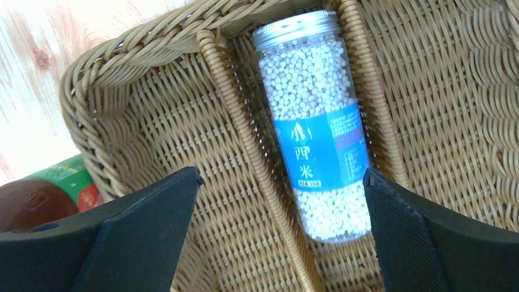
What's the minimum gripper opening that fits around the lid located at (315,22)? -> 1.2 cm
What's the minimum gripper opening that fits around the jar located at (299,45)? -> 5.6 cm
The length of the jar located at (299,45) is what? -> 15.0 cm
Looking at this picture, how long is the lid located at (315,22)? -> 5.2 cm
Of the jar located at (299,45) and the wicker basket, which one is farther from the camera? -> the wicker basket
